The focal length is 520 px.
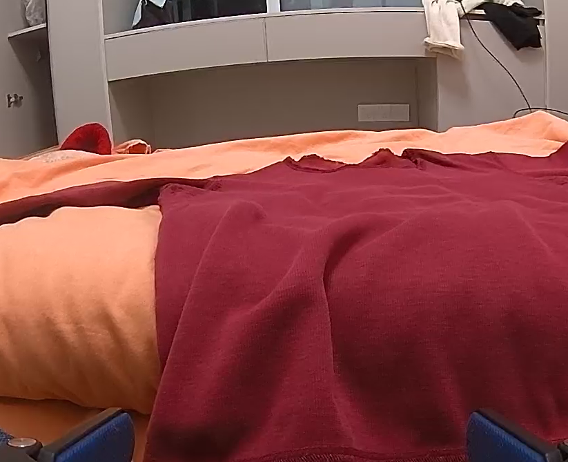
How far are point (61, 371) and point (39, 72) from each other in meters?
2.521

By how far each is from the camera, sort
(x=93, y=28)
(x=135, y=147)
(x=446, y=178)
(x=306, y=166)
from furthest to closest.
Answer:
(x=93, y=28) → (x=135, y=147) → (x=306, y=166) → (x=446, y=178)

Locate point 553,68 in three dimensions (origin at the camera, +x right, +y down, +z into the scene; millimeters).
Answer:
(1105, -710, 1889)

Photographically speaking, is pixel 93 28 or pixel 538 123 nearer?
pixel 538 123

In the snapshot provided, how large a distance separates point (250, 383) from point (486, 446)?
0.458 ft

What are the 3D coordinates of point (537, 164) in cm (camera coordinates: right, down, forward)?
(31.2, -9.0, 58.8)

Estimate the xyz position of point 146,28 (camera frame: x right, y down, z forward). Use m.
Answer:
(-0.582, -0.866, 2.041)

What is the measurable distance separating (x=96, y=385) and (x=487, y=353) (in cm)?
22.4

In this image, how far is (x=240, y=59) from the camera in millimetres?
2038

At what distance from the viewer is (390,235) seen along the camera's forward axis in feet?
1.021

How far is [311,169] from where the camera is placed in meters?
0.624

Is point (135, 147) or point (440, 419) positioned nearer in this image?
point (440, 419)

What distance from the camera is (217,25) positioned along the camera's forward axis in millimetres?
2010

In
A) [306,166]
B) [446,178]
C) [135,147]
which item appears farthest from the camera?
[135,147]

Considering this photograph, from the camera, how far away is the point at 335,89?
8.219 feet

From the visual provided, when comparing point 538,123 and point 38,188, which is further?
point 538,123

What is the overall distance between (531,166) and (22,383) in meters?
0.586

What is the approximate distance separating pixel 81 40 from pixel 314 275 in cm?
217.6

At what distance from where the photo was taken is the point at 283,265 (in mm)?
280

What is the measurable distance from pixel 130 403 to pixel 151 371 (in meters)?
0.030

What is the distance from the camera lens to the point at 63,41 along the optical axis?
2049 mm

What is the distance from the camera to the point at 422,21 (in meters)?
1.914

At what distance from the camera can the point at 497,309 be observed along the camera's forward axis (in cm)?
25.9
